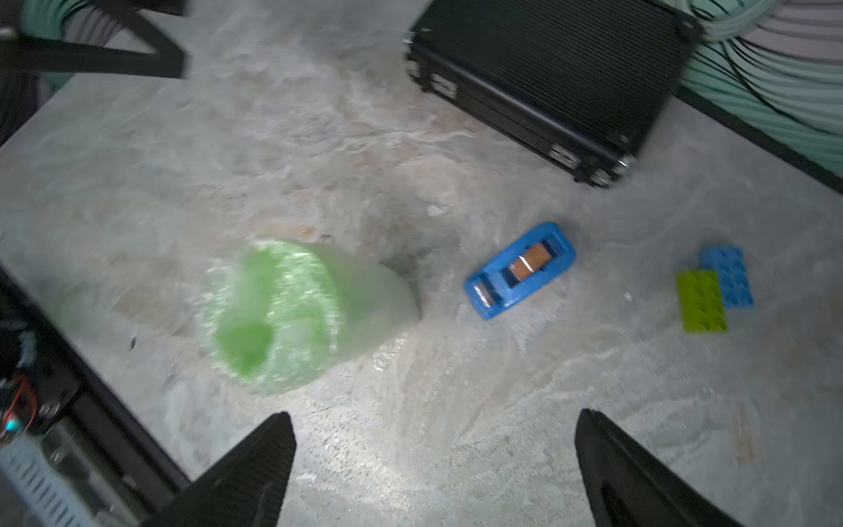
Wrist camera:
The blue brick near (727, 275) is on the left or the right of the end effector?
right

how far is the blue tape dispenser away from the gripper tips
I need it in centimeters.
around 25.4 cm

Relative to my gripper, is the lime toy brick near (701, 301) on the left or the right?
right

What's the camera depth reading for the lime toy brick near (701, 301) in centimeters?
around 33.1 cm

